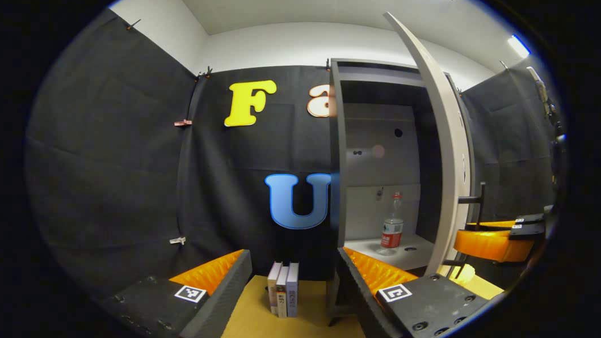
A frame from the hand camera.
### Which is the closer of the two, the cabinet at (379, 157) or the bottle at (392, 225)? Tell me briefly.
The bottle is closer.

### From this vantage point, how far off is the spot at pixel (317, 165)? Tell me briefly.
Close to 86.9 cm.

### Which of these is closer to the viewer: the spot at pixel (179, 144) or the spot at pixel (278, 295)? Tell me briefly.
Going with the spot at pixel (278, 295).

### Taking 130 cm as the threshold, is the spot at pixel (307, 121) beyond it from the camera? Reply YES or NO.
NO

### How much distance lies between the spot at pixel (307, 121) and the spot at pixel (317, 165), point to point? Tell me briefly.
Somewhere around 26.7 cm.

### What's the distance from my viewpoint to the spot at pixel (309, 113)? Tell me briefly.
90.6 cm, roughly.

### Depth estimate for the spot at pixel (253, 73), please. Tell me briefly.
The depth is 93.5 cm.

